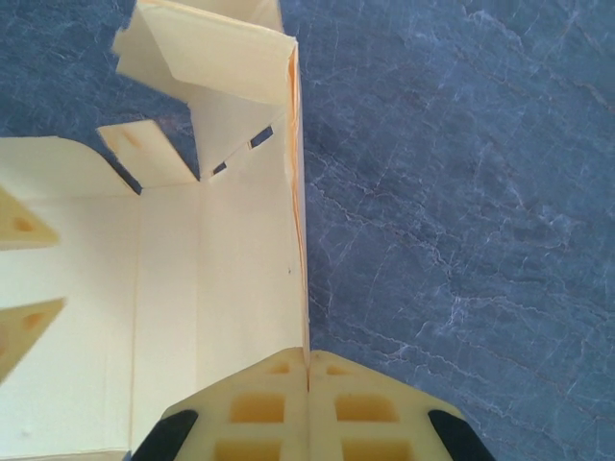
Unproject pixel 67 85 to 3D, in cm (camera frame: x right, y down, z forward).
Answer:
(-14.4, -8.3, 21.9)

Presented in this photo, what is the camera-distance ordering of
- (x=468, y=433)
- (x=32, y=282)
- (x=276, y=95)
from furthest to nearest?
(x=32, y=282)
(x=276, y=95)
(x=468, y=433)

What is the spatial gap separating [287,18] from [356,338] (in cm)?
20.0

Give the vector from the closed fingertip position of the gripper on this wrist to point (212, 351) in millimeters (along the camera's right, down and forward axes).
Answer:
(-56, 35, 118)

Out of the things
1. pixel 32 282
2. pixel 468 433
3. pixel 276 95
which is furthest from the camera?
pixel 32 282

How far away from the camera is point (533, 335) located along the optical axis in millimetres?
236

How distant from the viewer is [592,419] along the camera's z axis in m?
0.238

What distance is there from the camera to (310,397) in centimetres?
6.8

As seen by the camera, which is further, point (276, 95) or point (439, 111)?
point (439, 111)

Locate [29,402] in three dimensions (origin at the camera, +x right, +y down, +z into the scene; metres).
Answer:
(-0.158, 0.098, 0.208)

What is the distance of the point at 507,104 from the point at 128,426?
302 millimetres

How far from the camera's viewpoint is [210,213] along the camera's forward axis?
0.215 meters

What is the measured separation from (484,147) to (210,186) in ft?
0.561

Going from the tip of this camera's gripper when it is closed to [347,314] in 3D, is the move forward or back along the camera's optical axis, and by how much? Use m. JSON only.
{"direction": "forward", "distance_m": 0.135}

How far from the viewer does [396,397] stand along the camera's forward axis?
6.9 cm

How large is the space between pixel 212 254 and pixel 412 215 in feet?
0.400

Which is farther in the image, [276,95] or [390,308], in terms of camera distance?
[390,308]

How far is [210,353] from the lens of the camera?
21.2cm

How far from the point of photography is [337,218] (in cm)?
22.9

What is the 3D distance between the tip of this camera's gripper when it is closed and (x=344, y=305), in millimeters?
137

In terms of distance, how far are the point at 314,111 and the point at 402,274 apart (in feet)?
0.371

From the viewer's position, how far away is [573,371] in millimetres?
238

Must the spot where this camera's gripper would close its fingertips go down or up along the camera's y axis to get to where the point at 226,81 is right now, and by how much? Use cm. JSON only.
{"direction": "up", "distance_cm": 8.2}

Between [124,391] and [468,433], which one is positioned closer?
[468,433]

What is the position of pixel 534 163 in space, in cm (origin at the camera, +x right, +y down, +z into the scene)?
(14.3, -4.1, 23.9)

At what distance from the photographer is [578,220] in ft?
0.789

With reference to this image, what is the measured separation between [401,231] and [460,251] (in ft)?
0.131
